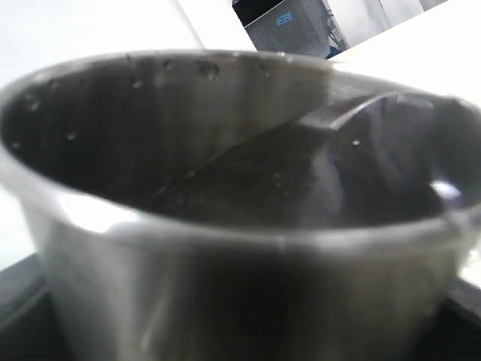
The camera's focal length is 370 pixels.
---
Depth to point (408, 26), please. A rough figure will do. Around 75cm.
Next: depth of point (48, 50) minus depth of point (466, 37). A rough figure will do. Around -9cm.
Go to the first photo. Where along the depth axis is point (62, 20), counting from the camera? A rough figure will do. Around 50cm.
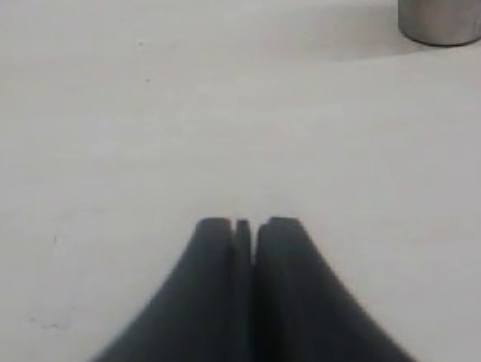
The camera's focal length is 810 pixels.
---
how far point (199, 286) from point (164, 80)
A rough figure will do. Around 45cm.
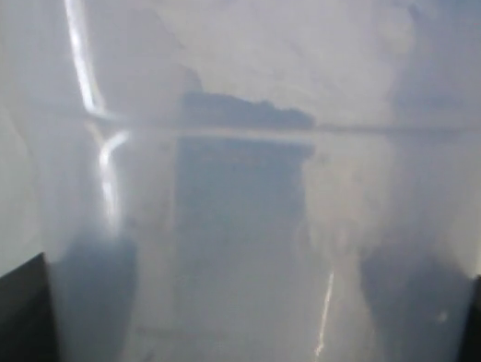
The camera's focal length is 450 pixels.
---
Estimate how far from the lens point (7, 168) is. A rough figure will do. Around 41cm.
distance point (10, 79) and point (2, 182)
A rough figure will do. Around 9cm.
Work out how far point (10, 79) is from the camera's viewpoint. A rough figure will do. Around 41cm.
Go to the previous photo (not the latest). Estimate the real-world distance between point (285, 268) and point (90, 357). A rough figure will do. Around 27cm.
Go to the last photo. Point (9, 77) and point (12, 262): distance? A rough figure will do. Around 16cm.
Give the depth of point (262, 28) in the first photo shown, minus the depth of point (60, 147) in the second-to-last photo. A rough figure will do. 123cm.
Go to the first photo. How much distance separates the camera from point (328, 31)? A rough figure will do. Around 194cm.
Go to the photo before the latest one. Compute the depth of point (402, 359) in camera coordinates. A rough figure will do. Around 8cm.
